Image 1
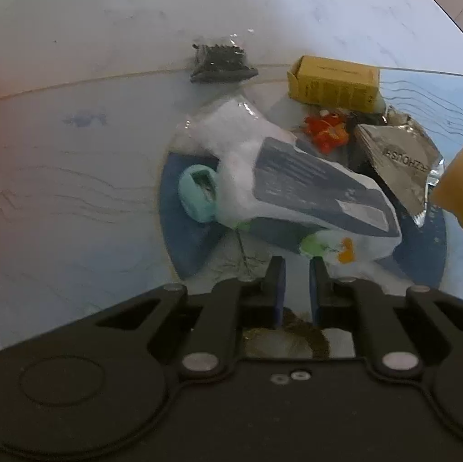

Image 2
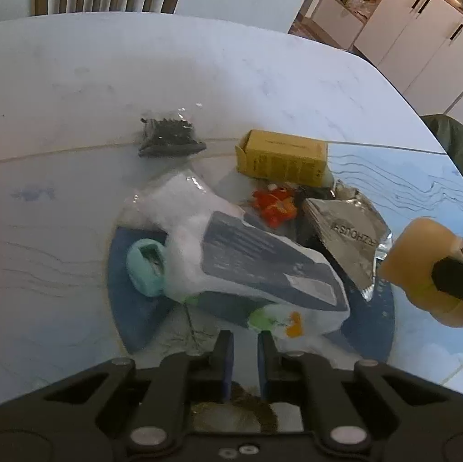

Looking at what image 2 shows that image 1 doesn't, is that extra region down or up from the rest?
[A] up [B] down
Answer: A
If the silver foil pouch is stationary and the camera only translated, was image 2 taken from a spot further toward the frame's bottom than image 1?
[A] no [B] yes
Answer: A
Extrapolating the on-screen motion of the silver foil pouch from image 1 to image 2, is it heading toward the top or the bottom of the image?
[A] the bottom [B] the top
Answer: A
